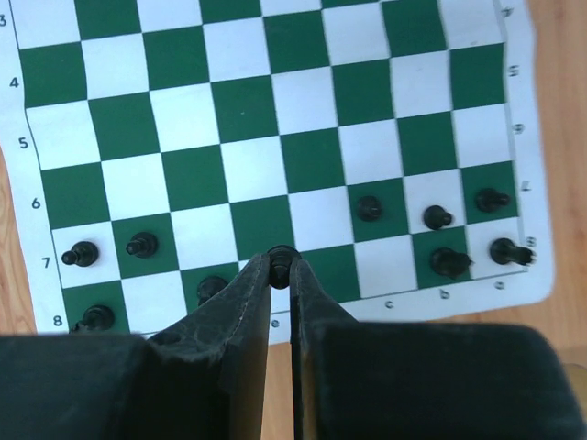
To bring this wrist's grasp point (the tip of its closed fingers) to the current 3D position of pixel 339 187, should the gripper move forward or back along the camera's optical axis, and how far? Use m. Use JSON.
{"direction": "forward", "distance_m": 0.099}

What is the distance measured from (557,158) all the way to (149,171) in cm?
26.3

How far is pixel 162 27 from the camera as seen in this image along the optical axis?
0.780ft

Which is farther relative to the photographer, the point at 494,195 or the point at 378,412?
the point at 494,195

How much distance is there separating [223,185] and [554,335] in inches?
9.54

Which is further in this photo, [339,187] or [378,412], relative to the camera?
[339,187]

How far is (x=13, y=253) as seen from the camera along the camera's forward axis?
0.244 m

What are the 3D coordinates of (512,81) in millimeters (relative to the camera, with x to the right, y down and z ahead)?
(140, -89, 250)

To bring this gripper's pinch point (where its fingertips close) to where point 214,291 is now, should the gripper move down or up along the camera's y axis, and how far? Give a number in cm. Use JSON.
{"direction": "down", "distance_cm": 2.7}

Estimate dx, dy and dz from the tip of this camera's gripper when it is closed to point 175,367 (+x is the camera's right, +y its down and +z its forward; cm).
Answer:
(-0.8, -0.1, -10.6)

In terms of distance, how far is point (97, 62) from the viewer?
0.237 metres

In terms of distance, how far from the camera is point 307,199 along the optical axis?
248 millimetres

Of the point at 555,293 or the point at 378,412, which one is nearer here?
the point at 378,412

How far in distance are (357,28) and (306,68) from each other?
40mm

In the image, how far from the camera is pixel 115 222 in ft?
0.801

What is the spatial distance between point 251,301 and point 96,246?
0.602ft

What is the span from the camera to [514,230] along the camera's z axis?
0.839ft

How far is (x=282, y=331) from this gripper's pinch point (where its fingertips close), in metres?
0.118

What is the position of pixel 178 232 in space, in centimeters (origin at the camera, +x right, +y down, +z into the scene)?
(-7.2, 0.8, 24.6)

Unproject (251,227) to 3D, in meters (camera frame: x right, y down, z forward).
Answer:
(-0.026, 0.005, 0.248)

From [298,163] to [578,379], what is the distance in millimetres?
222

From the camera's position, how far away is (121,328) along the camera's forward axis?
0.249 metres

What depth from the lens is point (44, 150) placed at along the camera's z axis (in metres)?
0.239

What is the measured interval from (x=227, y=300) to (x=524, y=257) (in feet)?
0.659

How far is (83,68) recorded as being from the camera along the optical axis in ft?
0.778
